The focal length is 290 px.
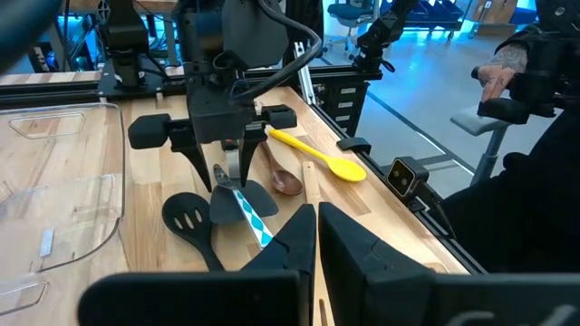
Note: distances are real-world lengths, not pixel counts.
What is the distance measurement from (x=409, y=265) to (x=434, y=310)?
0.03 m

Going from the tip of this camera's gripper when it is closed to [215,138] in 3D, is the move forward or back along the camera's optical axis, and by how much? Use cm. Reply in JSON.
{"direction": "forward", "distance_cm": 16.8}

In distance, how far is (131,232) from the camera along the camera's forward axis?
34.6cm

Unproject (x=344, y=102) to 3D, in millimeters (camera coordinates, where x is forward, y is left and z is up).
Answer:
(821, -148, 176)

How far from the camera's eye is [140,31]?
1.814 ft

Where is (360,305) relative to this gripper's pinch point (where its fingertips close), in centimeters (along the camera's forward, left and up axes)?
(-4.8, -0.4, -1.1)

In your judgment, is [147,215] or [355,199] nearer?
[147,215]

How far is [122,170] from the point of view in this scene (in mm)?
434

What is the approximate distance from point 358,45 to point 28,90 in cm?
76.8

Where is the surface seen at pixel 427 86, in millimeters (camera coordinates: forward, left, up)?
(3169, -1469, 862)

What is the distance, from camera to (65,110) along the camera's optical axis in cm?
55.8

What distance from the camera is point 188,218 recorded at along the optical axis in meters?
0.36

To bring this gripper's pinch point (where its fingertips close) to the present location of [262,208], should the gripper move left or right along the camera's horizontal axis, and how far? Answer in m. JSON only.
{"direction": "left", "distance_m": 0.044}

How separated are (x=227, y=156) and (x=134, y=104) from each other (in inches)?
11.18

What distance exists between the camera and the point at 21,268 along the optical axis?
298mm

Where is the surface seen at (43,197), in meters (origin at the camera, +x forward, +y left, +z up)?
(0.378, 0.325, -0.042)

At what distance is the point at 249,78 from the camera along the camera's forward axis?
0.72 m

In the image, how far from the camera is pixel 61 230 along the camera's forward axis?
33.9 cm

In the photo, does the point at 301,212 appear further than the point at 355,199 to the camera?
No

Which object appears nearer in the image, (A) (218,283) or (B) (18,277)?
(A) (218,283)

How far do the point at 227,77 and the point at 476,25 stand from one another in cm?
573.4

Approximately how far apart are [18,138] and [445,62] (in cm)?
449.4

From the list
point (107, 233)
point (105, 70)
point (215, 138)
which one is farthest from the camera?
point (105, 70)

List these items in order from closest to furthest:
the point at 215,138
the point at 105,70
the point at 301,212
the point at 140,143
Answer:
the point at 301,212, the point at 215,138, the point at 140,143, the point at 105,70

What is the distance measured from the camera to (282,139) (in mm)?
523

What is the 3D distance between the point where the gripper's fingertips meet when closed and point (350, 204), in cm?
31.6
